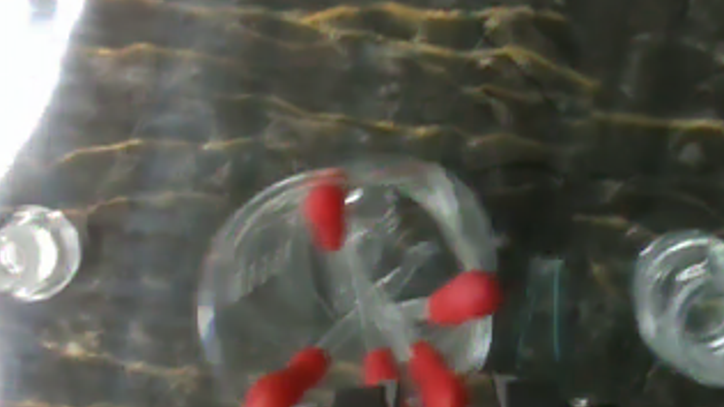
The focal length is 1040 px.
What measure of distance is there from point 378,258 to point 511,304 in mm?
55

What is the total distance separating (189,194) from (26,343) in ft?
0.30

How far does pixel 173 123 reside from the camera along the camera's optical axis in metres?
0.42

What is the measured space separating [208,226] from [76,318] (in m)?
0.07

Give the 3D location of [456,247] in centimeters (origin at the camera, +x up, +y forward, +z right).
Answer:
(-1.7, 40.6, 3.7)

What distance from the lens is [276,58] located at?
414 mm

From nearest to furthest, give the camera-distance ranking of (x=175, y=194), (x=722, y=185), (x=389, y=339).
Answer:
(x=389, y=339)
(x=722, y=185)
(x=175, y=194)

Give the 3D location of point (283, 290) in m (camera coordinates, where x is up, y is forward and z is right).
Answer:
(-0.032, 0.389, -0.028)

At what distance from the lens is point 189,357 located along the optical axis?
1.423ft

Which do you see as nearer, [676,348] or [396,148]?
[676,348]

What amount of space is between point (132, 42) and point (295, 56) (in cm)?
6.7

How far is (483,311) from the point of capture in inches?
11.23

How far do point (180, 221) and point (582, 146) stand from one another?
163mm

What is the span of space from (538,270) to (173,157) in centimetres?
15.3

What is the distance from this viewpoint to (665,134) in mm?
390

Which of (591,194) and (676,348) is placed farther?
(591,194)

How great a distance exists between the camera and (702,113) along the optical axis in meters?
0.39

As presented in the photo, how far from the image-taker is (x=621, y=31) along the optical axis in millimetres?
389

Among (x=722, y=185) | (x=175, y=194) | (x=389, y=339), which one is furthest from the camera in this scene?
(x=175, y=194)

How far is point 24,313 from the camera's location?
17.47 inches

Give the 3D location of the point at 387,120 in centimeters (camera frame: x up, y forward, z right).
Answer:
(3.3, 40.9, 1.0)

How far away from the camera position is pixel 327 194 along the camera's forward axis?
1.020 ft

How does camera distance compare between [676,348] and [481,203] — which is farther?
[481,203]
